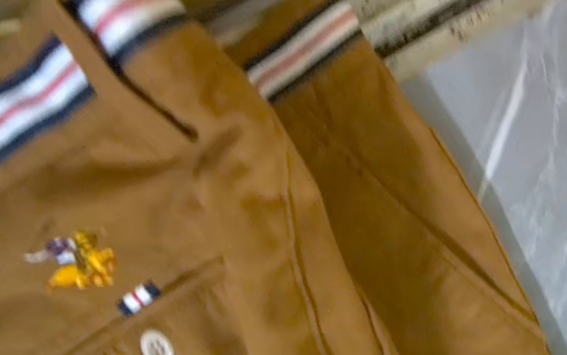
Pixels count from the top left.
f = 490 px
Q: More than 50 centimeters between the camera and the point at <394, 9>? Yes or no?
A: no
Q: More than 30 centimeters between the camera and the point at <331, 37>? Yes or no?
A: no
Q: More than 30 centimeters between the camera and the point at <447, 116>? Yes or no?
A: no
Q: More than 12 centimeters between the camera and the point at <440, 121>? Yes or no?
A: yes
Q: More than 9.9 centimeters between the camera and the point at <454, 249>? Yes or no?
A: yes
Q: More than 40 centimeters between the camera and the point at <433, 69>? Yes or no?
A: no
